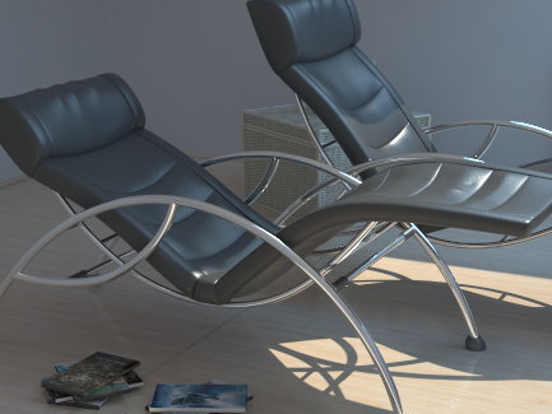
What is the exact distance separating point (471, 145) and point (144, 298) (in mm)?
2587

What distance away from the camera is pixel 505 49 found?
6.40 m

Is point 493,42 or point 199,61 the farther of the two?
point 199,61

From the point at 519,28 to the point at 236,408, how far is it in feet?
11.3

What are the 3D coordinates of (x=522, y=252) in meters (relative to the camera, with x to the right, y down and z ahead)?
(1.14, 0.21, 5.38)

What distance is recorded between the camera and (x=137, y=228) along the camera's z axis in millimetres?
3959

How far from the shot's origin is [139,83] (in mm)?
7547

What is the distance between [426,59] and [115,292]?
2636 millimetres

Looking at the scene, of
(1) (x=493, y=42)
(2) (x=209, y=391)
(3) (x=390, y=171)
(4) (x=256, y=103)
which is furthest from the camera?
(4) (x=256, y=103)

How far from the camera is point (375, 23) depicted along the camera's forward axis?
22.0ft

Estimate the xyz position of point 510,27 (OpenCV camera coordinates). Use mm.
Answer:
(1309, -1007, 6351)

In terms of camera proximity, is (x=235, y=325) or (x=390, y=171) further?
(x=235, y=325)

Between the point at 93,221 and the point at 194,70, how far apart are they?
1706 mm

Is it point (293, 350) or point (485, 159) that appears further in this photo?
point (485, 159)

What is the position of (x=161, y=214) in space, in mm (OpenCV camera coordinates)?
(-426, 28, 4189)

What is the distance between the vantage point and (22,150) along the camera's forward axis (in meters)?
4.06

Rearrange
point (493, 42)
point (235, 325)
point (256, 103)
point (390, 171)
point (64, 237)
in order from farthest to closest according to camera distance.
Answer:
point (256, 103), point (493, 42), point (64, 237), point (235, 325), point (390, 171)

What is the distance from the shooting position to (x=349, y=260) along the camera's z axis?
5.29 meters

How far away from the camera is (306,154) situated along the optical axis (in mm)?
5801

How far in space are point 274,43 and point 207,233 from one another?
873 mm

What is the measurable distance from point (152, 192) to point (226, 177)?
2.63 metres

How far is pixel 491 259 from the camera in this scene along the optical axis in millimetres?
5288

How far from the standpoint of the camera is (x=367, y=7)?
6.69 m
